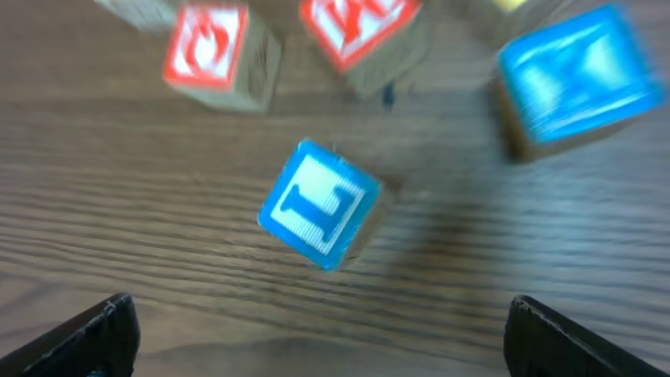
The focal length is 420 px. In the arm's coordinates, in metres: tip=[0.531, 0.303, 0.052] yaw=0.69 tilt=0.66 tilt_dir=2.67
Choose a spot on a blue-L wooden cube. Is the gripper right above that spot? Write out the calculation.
Blue-L wooden cube: at (327, 204)
Spot straight below the gripper: (366, 289)
Error right in the image ≈ -0.006 m
Error up in the image ≈ 0.028 m
Image right, in the arm's axes = (cos(yaw), sin(yaw)) = (cos(0.69), sin(0.69)) = (0.771, 0.637)
Image up, in the arm's axes = (-sin(yaw), cos(yaw)) = (-0.637, 0.771)
Move = error right · image right + error up · image up = -0.006 · (0.771, 0.637) + 0.028 · (-0.637, 0.771) = (-0.022, 0.018) m
Target = tip + move = (0.531, 0.303) + (-0.022, 0.018) = (0.509, 0.321) m
Distance to move = √((-0.022)² + 0.018²) = 0.028 m
Lined up (within 0.02 m)? 0.028 ≥ 0.02, so no
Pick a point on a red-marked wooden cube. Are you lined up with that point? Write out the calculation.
Red-marked wooden cube: at (226, 49)
Spot straight below the gripper: (366, 289)
Error right in the image ≈ -0.043 m
Error up in the image ≈ 0.082 m
Image right, in the arm's axes = (cos(yaw), sin(yaw)) = (cos(0.69), sin(0.69)) = (0.771, 0.637)
Image up, in the arm's axes = (-sin(yaw), cos(yaw)) = (-0.637, 0.771)
Move = error right · image right + error up · image up = -0.043 · (0.771, 0.637) + 0.082 · (-0.637, 0.771) = (-0.085, 0.036) m
Target = tip + move = (0.531, 0.303) + (-0.085, 0.036) = (0.446, 0.339) m
Distance to move = √((-0.085)² + 0.036²) = 0.092 m
Lined up (within 0.02 m)? 0.092 ≥ 0.02, so no
